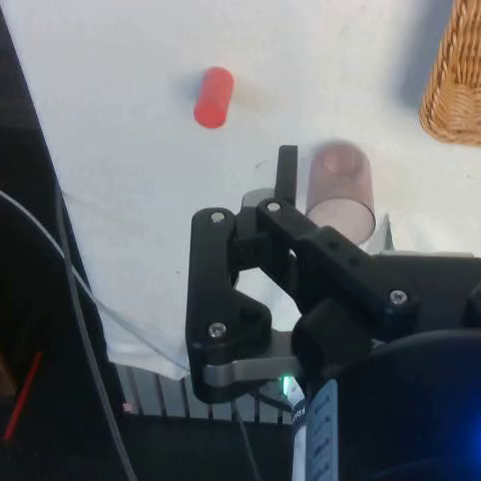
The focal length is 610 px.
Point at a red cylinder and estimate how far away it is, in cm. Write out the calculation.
Location: (215, 90)
Opposite edges: (199, 94), (229, 101)
Span in pixels = sqrt((229 - 199)^2 + (101 - 94)^2) = 31 px
Actual span: about 2.7 cm
Distance from the camera = focal length * actual span / span in pixels = 610 * 2.7 / 31 = 53.1 cm
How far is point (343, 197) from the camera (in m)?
0.562
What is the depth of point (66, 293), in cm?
125.5
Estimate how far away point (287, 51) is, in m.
0.563
